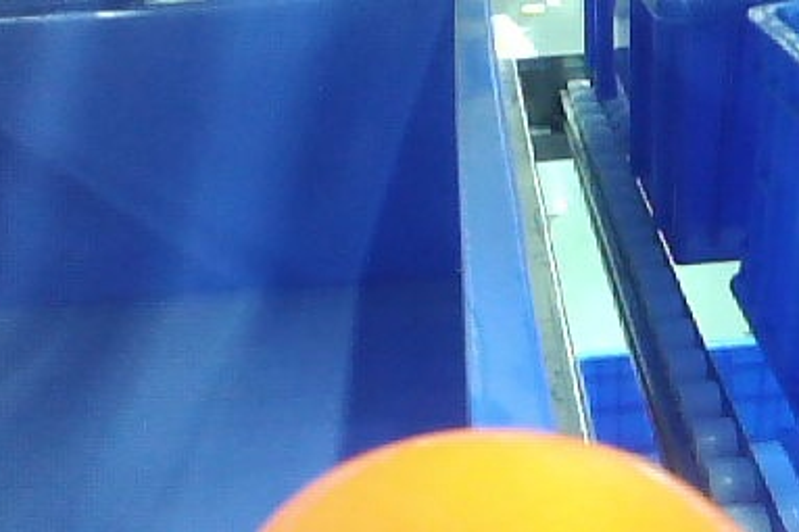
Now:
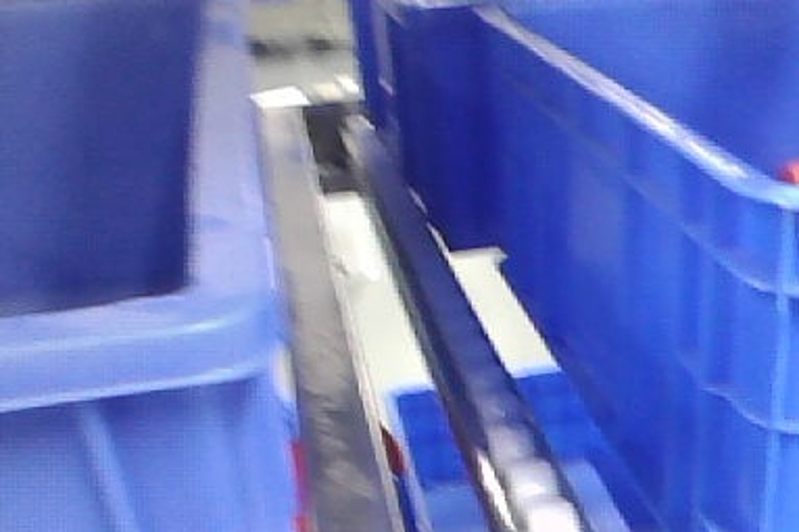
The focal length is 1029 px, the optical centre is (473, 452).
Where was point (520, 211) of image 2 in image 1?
[771, 241]
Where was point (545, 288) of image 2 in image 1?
[795, 337]
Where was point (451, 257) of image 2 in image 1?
[679, 266]
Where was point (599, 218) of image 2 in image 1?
out of view
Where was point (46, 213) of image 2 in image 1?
[269, 213]
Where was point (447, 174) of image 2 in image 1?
[687, 180]
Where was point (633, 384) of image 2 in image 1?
out of view
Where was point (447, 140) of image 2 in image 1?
[692, 144]
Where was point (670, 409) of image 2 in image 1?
out of view
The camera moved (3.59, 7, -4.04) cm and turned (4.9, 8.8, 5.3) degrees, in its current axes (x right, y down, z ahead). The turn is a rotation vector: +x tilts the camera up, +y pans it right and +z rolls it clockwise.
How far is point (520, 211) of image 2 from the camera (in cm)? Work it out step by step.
Same point in image 1: (771, 241)
Lens distortion: small
With the camera's turn undone = (771, 241) rotated by (-4.9, -8.8, -5.3) degrees = (587, 318)
Shift in y = 318 − 211 = 107 px
Pixels from centre = 318 − 452 = -134 px
Depth = (focal length × move down − pixels from centre × move ahead) ÷ shift = (1029 × 7 − (-134) × (-4.04)) ÷ 107 = (7203 − 541.36) ÷ 107 = 6661.64 ÷ 107 = 62.3 cm
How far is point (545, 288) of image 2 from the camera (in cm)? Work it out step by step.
Same point in image 1: (795, 337)
Lens distortion: small
With the camera's turn undone = (795, 337) rotated by (-4.9, -8.8, -5.3) degrees = (619, 407)
Shift in y = 407 − 288 = 119 px
Pixels from centre = 407 − 452 = -45 px
Depth = (focal length × move down − pixels from centre × move ahead) ÷ shift = (1029 × 7 − (-45) × (-4.04)) ÷ 119 = (7203 − 181.8) ÷ 119 = 7021.2 ÷ 119 = 59.0 cm
